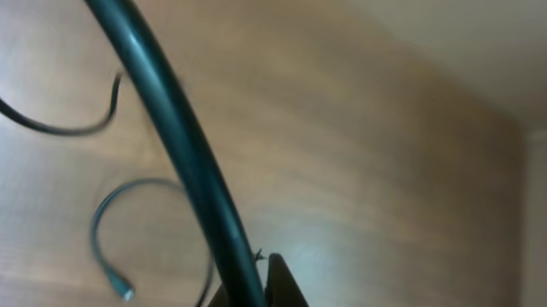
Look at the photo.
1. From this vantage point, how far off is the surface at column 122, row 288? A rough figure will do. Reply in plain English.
Seen from the camera, the surface at column 122, row 288 lies at a depth of 370 mm.
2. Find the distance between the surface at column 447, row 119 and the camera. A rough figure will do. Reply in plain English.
The surface at column 447, row 119 lies at roughly 719 mm from the camera.
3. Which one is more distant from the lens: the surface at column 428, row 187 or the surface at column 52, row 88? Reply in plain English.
Of the surface at column 428, row 187 and the surface at column 52, row 88, the more distant from the viewpoint is the surface at column 428, row 187.
